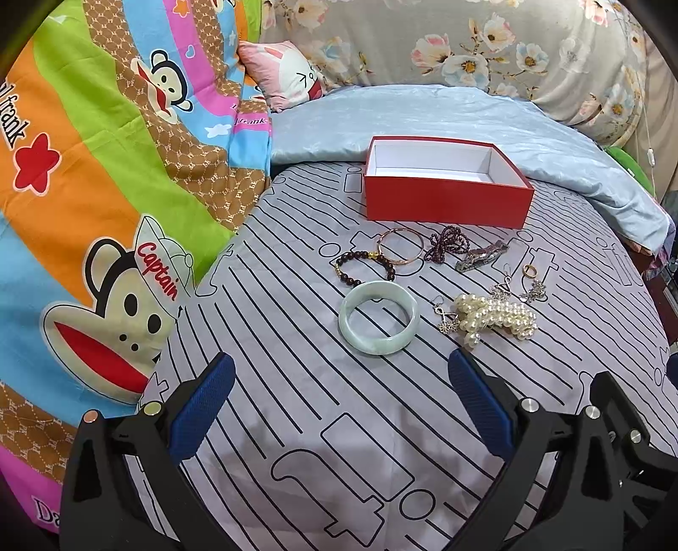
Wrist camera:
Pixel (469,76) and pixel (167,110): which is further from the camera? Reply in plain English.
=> Given pixel (469,76) and pixel (167,110), the farther one from the lens is pixel (469,76).
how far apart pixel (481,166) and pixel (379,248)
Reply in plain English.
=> Measured in 3D, the distance from pixel (481,166) to pixel (379,248) is 30.1 centimetres.
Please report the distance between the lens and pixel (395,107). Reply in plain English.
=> Pixel (395,107) sits 69.8 centimetres from the camera.
